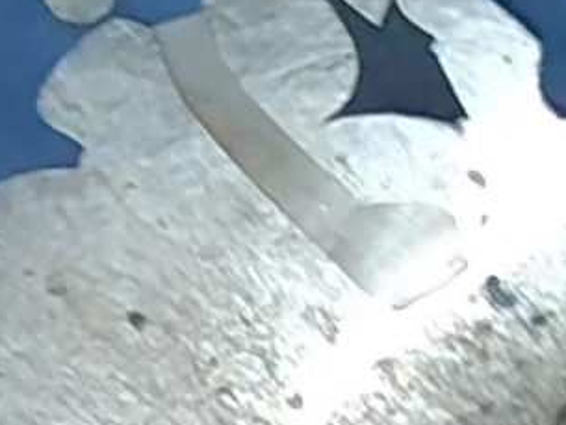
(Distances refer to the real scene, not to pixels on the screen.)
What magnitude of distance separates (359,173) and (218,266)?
0.320 ft

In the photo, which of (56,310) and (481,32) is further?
(481,32)

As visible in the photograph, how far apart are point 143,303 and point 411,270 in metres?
0.143

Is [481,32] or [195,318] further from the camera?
[481,32]

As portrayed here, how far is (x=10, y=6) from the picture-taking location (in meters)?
0.661

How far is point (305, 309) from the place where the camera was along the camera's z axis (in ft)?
1.867

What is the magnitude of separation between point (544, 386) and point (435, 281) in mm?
77

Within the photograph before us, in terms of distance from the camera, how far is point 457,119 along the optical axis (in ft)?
2.043

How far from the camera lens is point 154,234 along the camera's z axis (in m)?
0.590

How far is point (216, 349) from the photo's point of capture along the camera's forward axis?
22.01 inches

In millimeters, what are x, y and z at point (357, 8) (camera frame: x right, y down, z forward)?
(46, -126, 662)

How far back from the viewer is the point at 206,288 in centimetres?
57.4

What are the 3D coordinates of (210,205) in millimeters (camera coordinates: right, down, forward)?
(-40, -4, 598)

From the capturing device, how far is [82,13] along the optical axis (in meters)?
0.663

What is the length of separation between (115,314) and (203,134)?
118mm

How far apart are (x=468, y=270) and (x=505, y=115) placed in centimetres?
10.3

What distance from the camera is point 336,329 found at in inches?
22.24

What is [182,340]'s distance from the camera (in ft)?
1.843

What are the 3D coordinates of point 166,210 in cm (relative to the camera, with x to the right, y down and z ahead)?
(-6.4, -0.1, 59.7)

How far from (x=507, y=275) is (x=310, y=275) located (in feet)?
0.342
